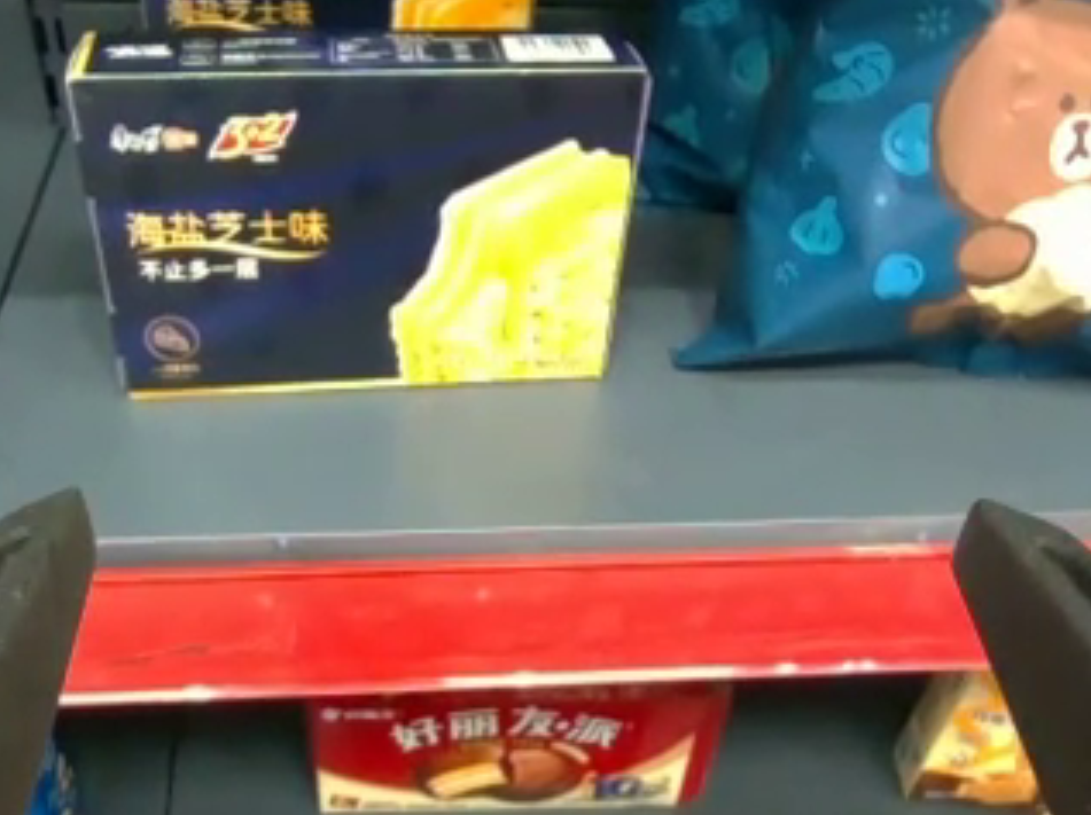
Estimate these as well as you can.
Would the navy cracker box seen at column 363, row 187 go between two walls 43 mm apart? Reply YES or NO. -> NO.
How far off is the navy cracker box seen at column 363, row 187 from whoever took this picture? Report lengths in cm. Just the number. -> 33.2
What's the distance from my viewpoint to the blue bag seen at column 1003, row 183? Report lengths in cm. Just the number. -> 34.0
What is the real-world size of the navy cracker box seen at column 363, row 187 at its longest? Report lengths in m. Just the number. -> 0.164
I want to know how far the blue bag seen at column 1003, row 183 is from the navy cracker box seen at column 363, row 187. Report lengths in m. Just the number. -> 0.195
